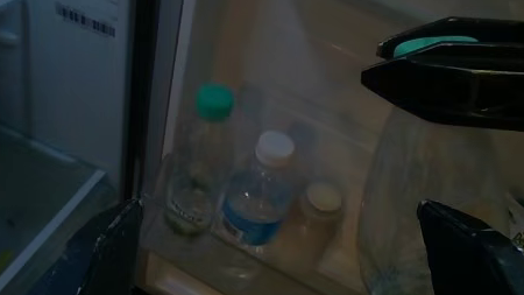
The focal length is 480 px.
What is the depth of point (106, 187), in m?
0.623
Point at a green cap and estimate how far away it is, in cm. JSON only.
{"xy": [216, 99], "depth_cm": 38.7}
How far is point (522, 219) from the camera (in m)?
0.390
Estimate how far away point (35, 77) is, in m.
0.551
